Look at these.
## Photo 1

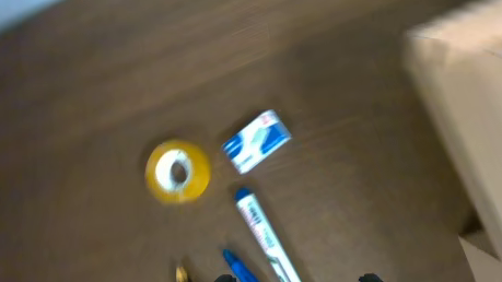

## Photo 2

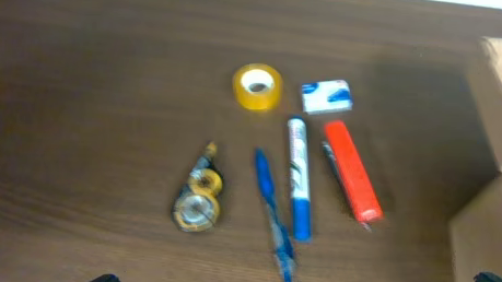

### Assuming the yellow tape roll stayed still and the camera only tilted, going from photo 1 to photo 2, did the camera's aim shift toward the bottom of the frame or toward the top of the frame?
toward the bottom of the frame

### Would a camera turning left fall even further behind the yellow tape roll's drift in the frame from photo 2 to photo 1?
no

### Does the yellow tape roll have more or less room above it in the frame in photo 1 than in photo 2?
more

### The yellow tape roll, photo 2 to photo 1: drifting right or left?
left

